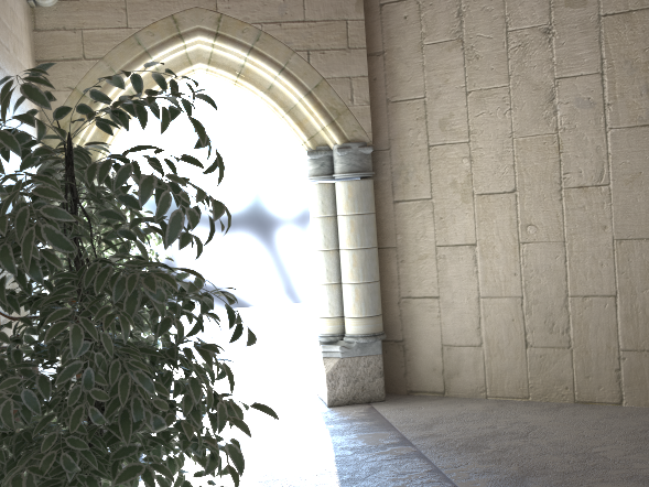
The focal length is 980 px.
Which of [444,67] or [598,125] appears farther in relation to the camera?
[444,67]

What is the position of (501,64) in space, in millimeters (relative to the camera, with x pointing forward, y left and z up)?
(6245, -1135, 1142)

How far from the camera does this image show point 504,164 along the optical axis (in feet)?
20.6

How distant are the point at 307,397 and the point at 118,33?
2.79m

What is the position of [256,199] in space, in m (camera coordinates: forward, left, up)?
(8.37, 0.58, 0.37)

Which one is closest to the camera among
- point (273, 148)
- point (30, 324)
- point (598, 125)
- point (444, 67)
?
point (30, 324)

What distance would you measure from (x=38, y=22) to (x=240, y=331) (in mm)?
4634

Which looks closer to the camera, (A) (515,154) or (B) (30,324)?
(B) (30,324)

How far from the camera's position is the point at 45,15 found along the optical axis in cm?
630

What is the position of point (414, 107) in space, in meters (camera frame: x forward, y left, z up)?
(6.64, -0.61, 0.92)

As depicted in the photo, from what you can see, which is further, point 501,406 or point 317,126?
point 317,126

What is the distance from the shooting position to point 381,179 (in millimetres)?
6832

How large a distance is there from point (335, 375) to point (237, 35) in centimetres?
233

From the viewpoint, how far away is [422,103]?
6.61 metres

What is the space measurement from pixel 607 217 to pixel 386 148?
166 cm

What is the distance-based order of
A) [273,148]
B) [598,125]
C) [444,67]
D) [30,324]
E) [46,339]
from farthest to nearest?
[273,148] > [444,67] > [598,125] > [30,324] > [46,339]

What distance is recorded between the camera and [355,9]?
21.6 ft

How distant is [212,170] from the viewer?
2.24 metres

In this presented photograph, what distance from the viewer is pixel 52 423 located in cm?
228

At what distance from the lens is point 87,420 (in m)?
2.21

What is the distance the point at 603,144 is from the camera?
588 centimetres

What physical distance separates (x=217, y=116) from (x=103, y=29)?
2.05 meters

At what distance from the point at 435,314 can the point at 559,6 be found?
84.8 inches
